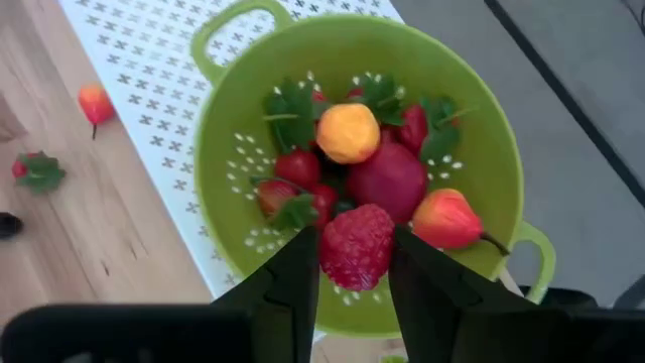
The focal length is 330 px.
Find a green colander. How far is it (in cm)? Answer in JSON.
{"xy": [484, 161], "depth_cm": 16.8}
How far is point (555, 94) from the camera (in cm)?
150.2
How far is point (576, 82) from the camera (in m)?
1.542
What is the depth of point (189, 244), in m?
0.190
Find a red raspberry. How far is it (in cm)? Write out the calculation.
Position in the image: (355, 244)
Edges: (348, 290), (362, 205)
Size in pixels = √((362 − 348)² + (290 − 205)²) = 86 px
True size ≈ 2.5 cm
Depth = focal length × true size ÷ size in pixels = 330 × 2.5 ÷ 86 = 9.6 cm
